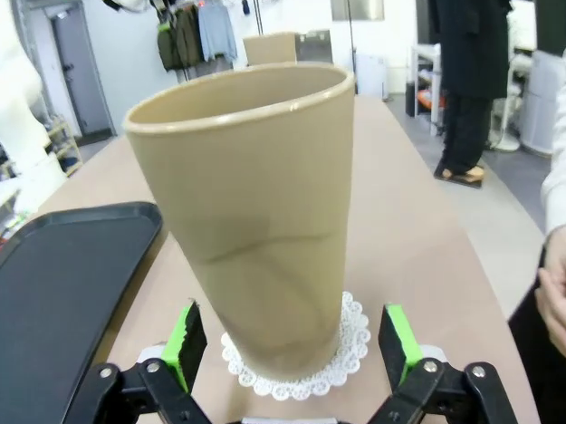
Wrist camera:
1. Looking at this photo, would you say the spot at pixel (494, 197) is nearer to the camera than the spot at pixel (42, 114)?
yep
2. what is distance of the spot at pixel (305, 12) to the camera
Answer in a sentence.
The spot at pixel (305, 12) sits about 3.28 m away.
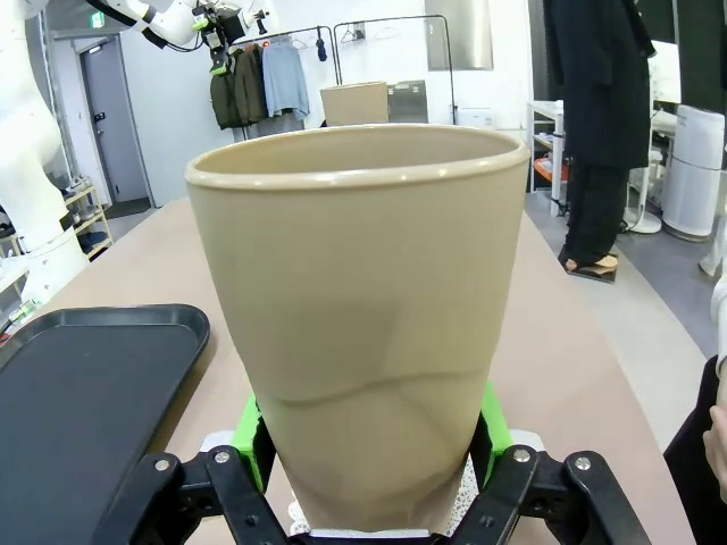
3. Looking at this photo, would you say the spot at pixel (711, 229) is nearer to the camera than the spot at pixel (102, 68)?
yep
4. what is distance of the spot at pixel (443, 76) to the camera
Answer in a sentence.
The spot at pixel (443, 76) sits about 3.45 m away.
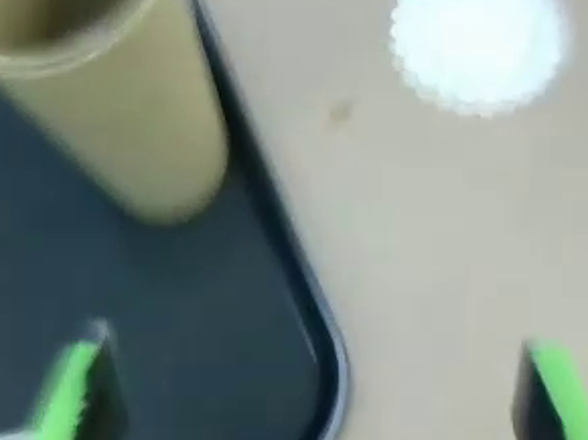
5. Looking at this photo, would you say the spot at pixel (100, 76) is nearer to the camera than the spot at pixel (443, 57)?
yep
6. what is distance of the spot at pixel (347, 69) to the camera
Answer in a sentence.
The spot at pixel (347, 69) sits about 0.40 m away.
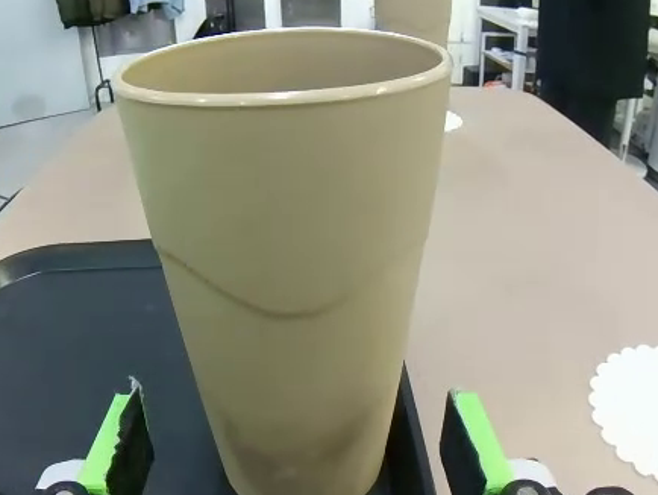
7. Looking at this photo, would you say the spot at pixel (438, 290) is nearer to the camera than the spot at pixel (414, 145)?
nope
8. what is distance of the spot at pixel (99, 471) to the camera
Answer in a sentence.
The spot at pixel (99, 471) sits about 0.10 m away.
